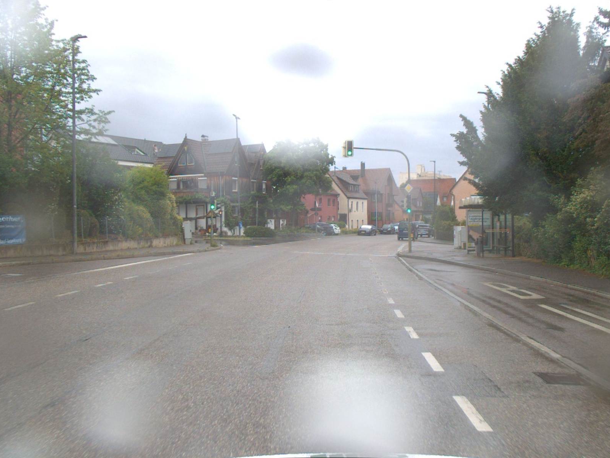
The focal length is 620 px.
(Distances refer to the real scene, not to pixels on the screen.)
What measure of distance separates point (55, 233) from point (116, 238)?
488cm

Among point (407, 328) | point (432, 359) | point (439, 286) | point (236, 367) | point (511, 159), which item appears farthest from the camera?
point (511, 159)

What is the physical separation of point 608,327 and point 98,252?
75.4 feet

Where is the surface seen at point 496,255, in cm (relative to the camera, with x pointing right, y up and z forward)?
(866, -112, 2748)

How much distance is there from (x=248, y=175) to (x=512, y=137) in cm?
4808

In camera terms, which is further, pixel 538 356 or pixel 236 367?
pixel 538 356

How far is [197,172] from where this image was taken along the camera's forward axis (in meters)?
65.1

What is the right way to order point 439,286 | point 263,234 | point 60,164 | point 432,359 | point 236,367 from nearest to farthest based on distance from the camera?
1. point 236,367
2. point 432,359
3. point 439,286
4. point 60,164
5. point 263,234

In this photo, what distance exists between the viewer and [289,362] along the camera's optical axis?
7.22m

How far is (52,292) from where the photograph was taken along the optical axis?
13199 millimetres

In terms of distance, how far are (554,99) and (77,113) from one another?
1902cm

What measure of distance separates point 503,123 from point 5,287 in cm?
1675

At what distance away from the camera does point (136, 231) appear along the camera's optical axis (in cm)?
3213

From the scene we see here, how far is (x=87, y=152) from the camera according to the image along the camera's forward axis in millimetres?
30286

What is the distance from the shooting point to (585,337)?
345 inches

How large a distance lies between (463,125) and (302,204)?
143 feet

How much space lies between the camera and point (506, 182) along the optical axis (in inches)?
898

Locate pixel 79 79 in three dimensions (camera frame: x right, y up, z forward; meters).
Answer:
(-9.20, 5.84, 25.48)

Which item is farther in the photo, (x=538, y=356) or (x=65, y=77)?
(x=65, y=77)

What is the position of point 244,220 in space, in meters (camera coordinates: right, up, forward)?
(-6.43, 0.83, 65.88)

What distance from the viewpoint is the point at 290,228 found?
67.8 m

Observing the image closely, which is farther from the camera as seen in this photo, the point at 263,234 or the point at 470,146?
the point at 263,234

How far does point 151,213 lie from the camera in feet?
120
